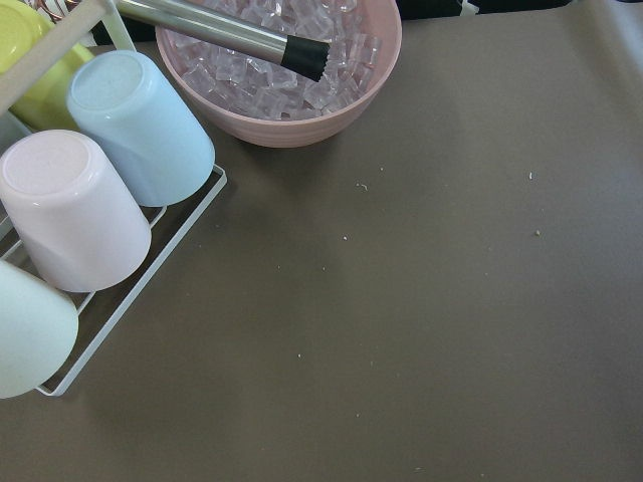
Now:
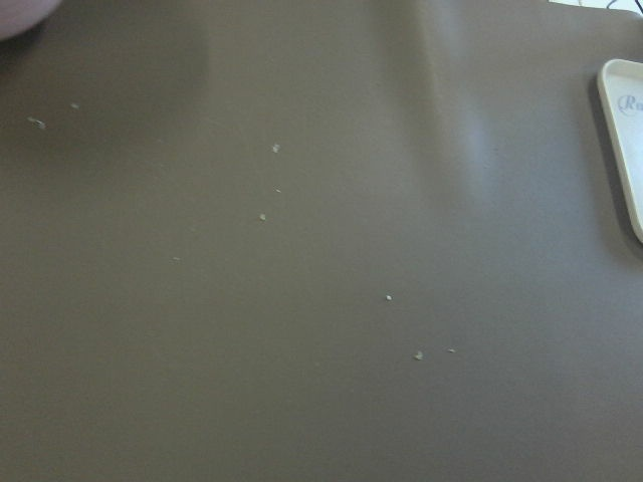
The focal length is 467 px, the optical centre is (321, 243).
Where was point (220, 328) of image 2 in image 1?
[531, 323]
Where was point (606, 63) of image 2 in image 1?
out of view
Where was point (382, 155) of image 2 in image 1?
[616, 165]
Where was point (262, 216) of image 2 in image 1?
[537, 231]
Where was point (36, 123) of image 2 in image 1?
[361, 186]
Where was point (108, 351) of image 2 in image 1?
[459, 348]
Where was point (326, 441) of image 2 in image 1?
[633, 403]
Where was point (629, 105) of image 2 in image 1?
out of view
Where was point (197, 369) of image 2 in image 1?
[523, 355]
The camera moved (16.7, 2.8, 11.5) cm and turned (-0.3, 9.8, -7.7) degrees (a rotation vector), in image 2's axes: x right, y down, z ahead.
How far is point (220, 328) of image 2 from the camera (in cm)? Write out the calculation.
Same point in image 1: (531, 323)
Lens distortion: small
With the camera's turn undone = (531, 323) rotated by (0.3, -9.8, 7.7) degrees = (430, 337)
Shift in x = 430 - 220 = 210 px
Pixels from centre = 430 - 321 = 109 px
Depth = (focal length * move right - pixels from centre * move ahead) / shift = (467 * 16.7 - 109 * 11.5) / 210 = (7798.9 - 1253.5) / 210 = 6545.4 / 210 = 31.2 cm
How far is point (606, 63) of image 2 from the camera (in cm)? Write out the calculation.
Same point in image 1: out of view, so can't triangulate
Depth ≈ 50.4 cm
